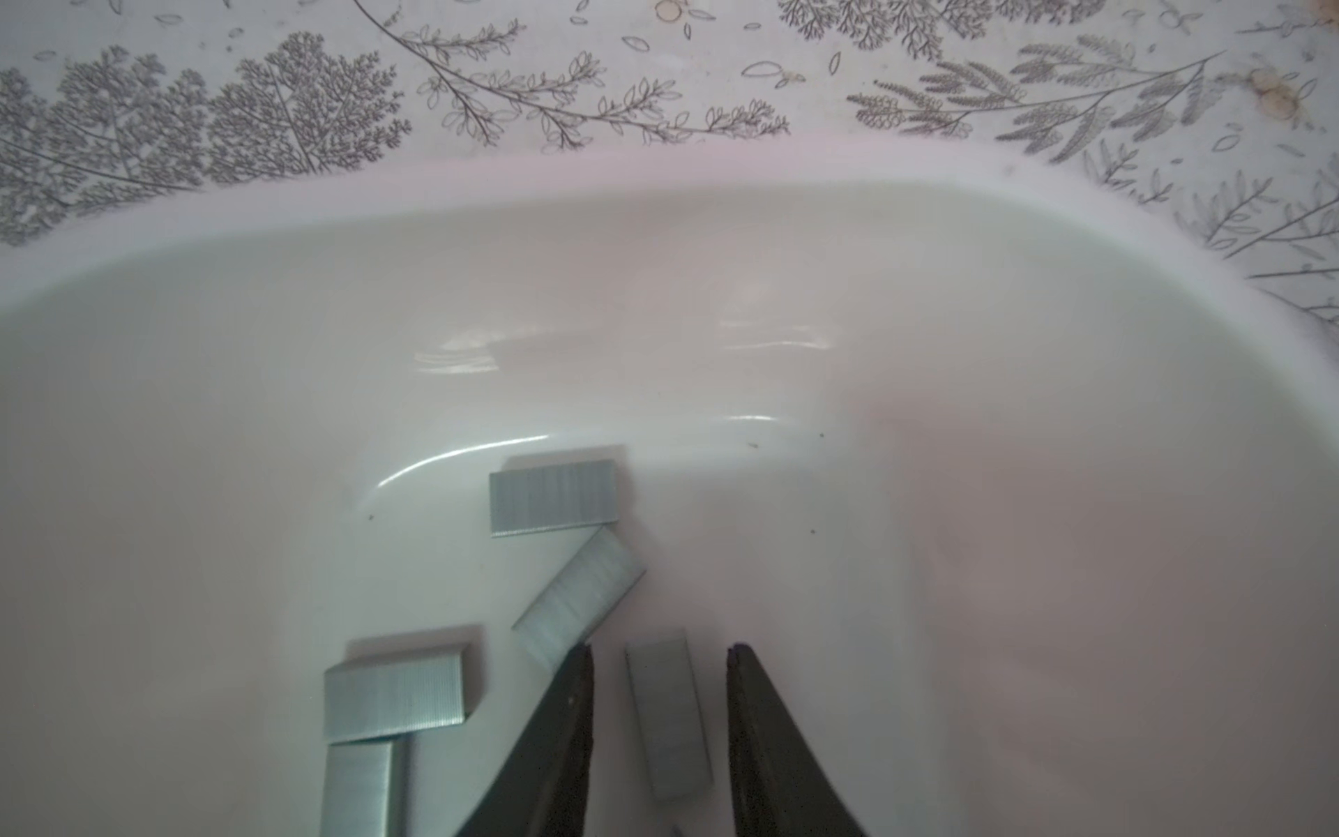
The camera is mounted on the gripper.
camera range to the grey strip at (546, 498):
0.10 metres
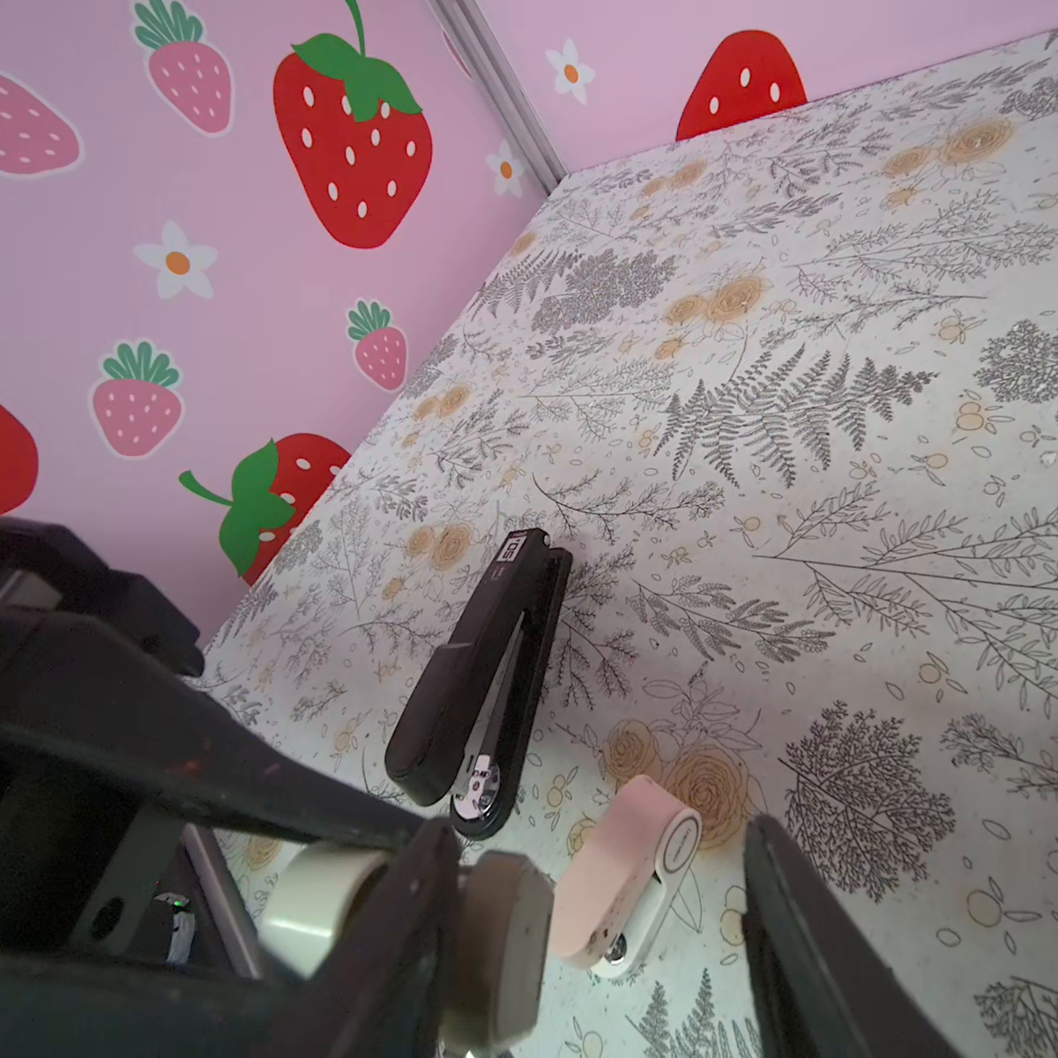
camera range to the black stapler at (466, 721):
0.28 metres
